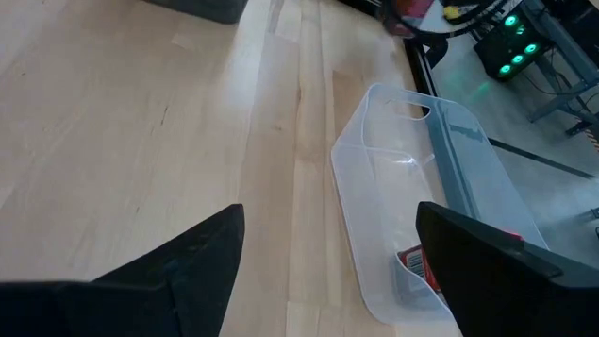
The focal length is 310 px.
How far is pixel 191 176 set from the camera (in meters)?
0.245

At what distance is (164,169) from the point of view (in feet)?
0.785

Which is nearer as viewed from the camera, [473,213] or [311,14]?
[473,213]

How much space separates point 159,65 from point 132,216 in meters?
0.153

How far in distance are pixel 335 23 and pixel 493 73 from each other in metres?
2.990

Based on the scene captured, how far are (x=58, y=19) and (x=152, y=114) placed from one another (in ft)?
0.408

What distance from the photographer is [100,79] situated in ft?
0.845

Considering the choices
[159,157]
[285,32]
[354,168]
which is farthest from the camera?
[285,32]

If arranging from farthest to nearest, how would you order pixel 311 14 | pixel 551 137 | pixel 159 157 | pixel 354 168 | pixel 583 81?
pixel 551 137 → pixel 583 81 → pixel 311 14 → pixel 354 168 → pixel 159 157

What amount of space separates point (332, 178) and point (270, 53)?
174mm

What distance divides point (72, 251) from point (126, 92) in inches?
5.40

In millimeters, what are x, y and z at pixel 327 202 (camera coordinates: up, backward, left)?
(-31, -286, -26)

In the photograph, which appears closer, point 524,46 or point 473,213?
point 473,213

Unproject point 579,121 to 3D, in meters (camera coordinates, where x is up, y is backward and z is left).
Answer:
(0.460, -2.984, -2.732)

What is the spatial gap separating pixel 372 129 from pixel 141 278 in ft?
1.108

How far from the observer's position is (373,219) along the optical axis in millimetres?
278

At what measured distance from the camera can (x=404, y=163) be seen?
36.0 cm

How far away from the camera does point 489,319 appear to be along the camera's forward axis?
7.2cm

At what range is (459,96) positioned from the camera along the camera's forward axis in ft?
7.828

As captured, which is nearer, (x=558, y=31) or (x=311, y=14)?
(x=311, y=14)

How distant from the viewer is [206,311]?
0.077m

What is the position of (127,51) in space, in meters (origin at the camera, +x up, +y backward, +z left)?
(0.108, -0.284, 0.159)

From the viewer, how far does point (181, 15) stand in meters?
0.339
